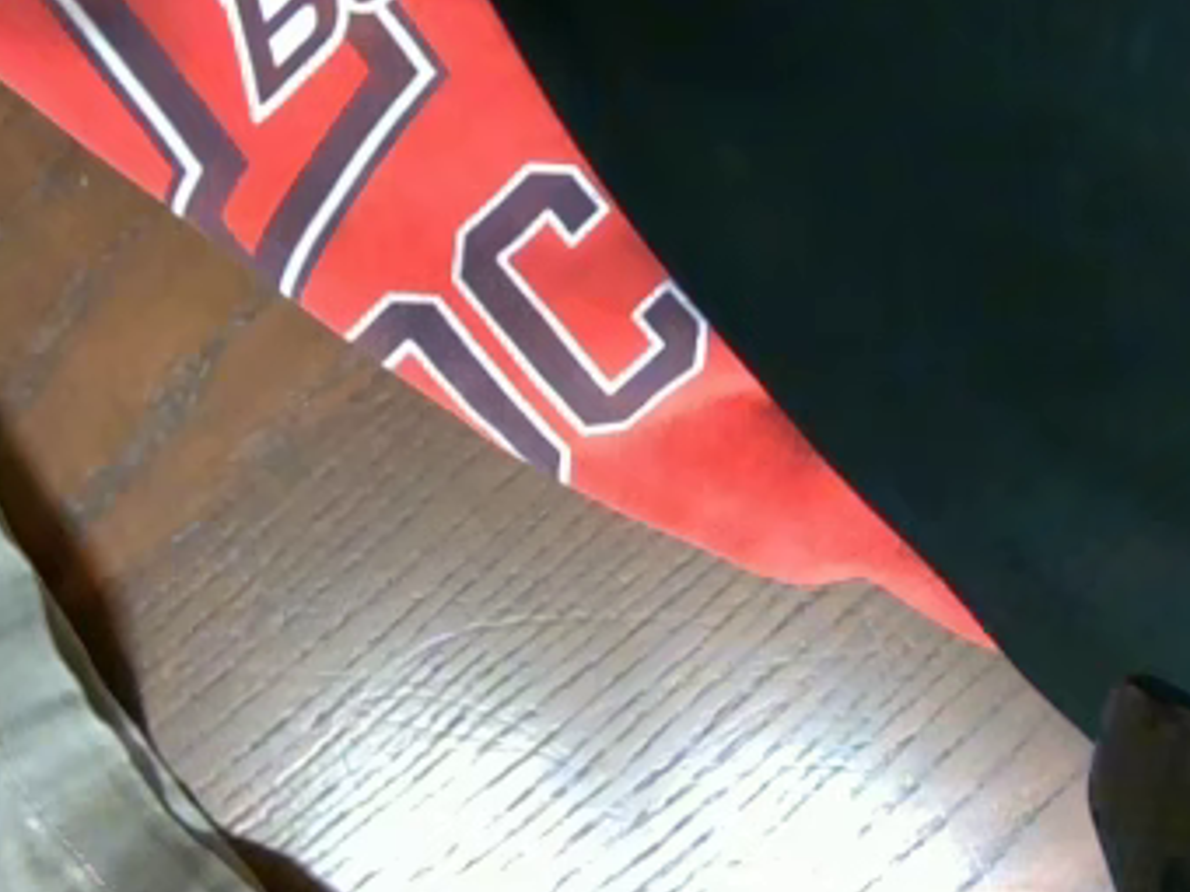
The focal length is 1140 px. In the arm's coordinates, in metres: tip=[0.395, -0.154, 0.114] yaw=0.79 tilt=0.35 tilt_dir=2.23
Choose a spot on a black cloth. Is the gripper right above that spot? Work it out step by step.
Black cloth: pixel (1090, 54)
Going straight down, the gripper lands at: (499, 491)
Offset right in the image ≈ 0.104 m
Offset up in the image ≈ 0.081 m
Image right, in the arm's axes = (cos(yaw), sin(yaw)) = (cos(0.79), sin(0.79)) = (0.704, 0.710)
Image up, in the arm's axes = (-sin(yaw), cos(yaw)) = (-0.710, 0.704)
Move = offset right × image right + offset up × image up = 0.104 × (0.704, 0.710) + 0.081 × (-0.710, 0.704) = (0.016, 0.131) m
Goal = tip + move = (0.395, -0.154) + (0.016, 0.131) = (0.411, -0.023) m
Length of the move = √(0.016² + 0.131²) = 0.132 m
Lined up (within 0.02 m)? 0.132 ≥ 0.02, so no
